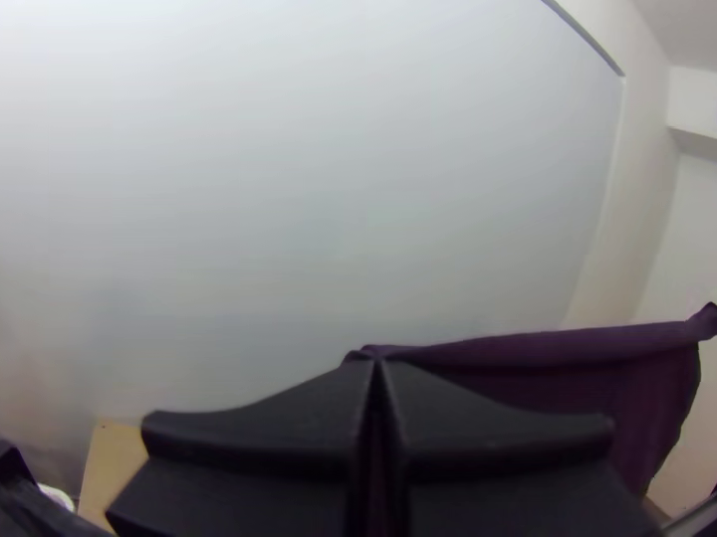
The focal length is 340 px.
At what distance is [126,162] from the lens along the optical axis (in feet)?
1.490

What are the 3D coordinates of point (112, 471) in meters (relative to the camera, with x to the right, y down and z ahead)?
(-0.489, 0.391, 0.451)

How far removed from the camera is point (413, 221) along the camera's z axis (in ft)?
2.297

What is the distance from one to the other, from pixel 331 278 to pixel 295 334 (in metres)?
0.140

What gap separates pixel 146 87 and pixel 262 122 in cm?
21.4

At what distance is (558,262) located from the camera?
93.0 cm

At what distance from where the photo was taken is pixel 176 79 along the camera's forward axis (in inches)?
16.97

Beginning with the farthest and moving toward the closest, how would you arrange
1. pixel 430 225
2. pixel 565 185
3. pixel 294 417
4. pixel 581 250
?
pixel 581 250
pixel 565 185
pixel 430 225
pixel 294 417

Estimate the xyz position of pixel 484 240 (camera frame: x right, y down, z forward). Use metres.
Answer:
(0.303, -0.070, 0.790)

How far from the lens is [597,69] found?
733 millimetres

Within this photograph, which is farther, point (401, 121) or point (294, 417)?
point (401, 121)

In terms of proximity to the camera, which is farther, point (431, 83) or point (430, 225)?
point (430, 225)

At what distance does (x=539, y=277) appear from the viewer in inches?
36.19

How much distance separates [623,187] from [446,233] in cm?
79.8

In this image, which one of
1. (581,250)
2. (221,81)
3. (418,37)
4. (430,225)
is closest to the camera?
(221,81)

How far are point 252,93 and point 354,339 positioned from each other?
1.770 feet

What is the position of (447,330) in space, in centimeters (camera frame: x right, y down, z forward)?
(22.7, 15.9, 84.8)

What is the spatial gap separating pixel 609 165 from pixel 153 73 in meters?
1.256

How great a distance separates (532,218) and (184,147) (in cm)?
82.2

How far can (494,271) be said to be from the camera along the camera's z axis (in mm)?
840

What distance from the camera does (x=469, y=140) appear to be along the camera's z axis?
0.675 m

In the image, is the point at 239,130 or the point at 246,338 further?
the point at 246,338

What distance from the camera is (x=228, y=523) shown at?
0.031 metres
